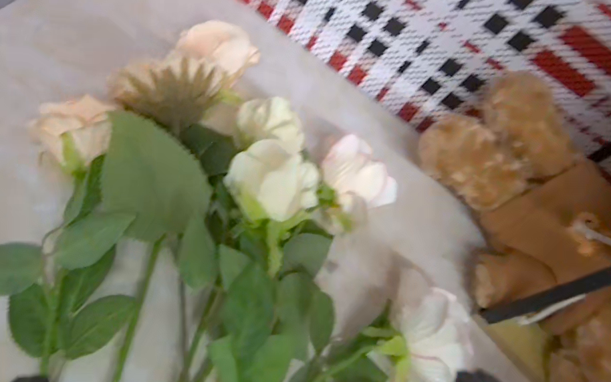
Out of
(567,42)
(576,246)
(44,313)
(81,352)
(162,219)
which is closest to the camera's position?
(81,352)

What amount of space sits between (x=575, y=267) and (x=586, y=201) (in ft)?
0.20

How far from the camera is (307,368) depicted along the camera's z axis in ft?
1.19

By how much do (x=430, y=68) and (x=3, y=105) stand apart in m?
0.45

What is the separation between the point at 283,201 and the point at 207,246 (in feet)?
0.22

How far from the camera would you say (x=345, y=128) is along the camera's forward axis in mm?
507

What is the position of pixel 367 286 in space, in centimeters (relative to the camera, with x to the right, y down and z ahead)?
(5.2, 7.7, 42.3)

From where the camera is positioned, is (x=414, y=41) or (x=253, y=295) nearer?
(x=253, y=295)

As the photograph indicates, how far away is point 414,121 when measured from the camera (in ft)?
2.00

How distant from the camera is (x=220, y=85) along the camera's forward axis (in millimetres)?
385

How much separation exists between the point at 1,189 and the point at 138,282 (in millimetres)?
117

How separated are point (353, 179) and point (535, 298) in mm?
171

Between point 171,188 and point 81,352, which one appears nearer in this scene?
point 81,352

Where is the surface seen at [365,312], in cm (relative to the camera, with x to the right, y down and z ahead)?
(4.9, 9.5, 41.1)

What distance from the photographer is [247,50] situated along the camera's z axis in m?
0.41

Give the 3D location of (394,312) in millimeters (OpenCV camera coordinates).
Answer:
(70, 92, 400)

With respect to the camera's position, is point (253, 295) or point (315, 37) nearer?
point (253, 295)

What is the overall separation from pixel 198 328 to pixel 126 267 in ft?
0.22

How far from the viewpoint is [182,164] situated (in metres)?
0.32

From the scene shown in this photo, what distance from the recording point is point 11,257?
28.5 cm

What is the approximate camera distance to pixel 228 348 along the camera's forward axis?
0.29 meters

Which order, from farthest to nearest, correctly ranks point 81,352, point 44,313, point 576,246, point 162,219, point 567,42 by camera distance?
point 567,42
point 576,246
point 162,219
point 44,313
point 81,352

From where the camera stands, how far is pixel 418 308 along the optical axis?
0.38 metres
